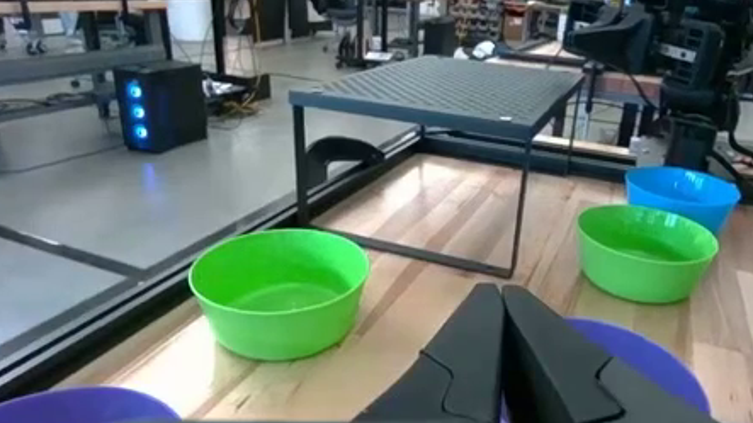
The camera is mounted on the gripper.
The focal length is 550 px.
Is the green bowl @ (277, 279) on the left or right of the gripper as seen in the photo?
left

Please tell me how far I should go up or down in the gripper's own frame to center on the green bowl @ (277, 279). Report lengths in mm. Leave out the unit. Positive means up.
-134

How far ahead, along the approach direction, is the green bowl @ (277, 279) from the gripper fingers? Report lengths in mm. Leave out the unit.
289

